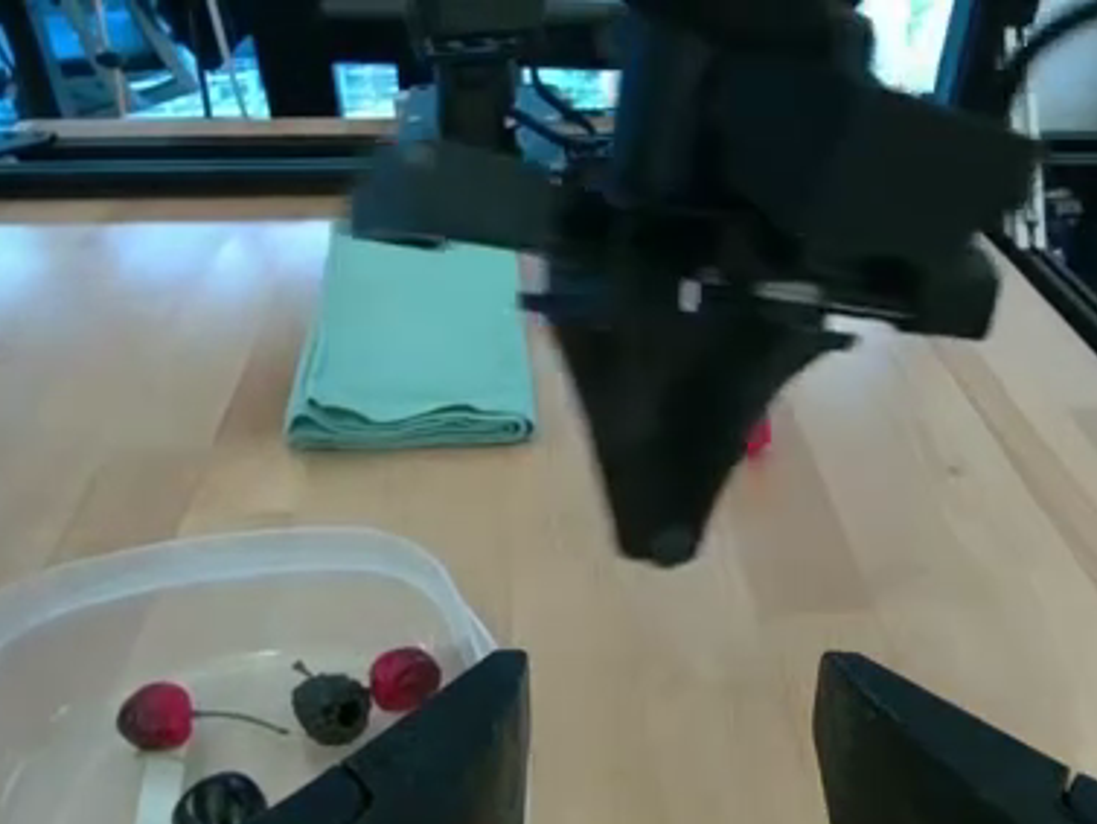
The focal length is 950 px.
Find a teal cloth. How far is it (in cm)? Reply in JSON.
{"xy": [414, 379], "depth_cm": 45.5}
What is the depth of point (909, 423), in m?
0.47
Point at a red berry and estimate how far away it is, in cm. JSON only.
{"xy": [161, 711], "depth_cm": 30.2}
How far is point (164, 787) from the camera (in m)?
0.29
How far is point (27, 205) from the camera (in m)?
0.65
